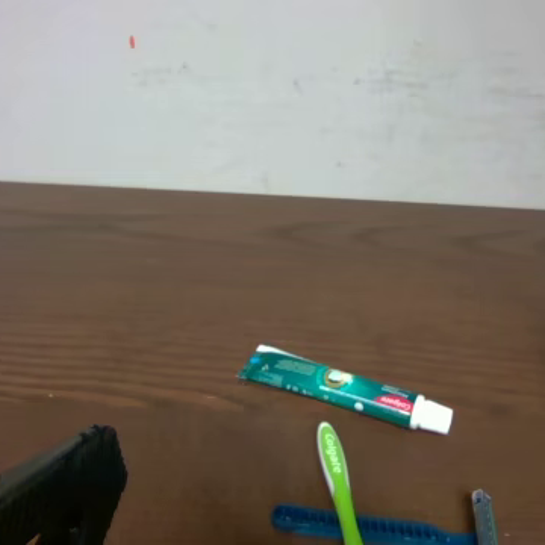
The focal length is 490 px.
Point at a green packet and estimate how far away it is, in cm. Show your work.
Pixel: (277, 370)
Edges: (248, 360), (450, 420)
Size in the image = √((450 − 248)² + (420 − 360)²) = 211 px
Physical size ≈ 14.1 cm
Distance from the camera = focal length × physical size ÷ size in the image = 490 × 14.1 ÷ 211 = 32.7 cm
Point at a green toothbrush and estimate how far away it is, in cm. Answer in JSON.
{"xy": [329, 441], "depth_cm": 28.0}
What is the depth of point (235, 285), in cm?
43.7
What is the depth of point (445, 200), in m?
0.625
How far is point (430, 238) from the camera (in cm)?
54.3
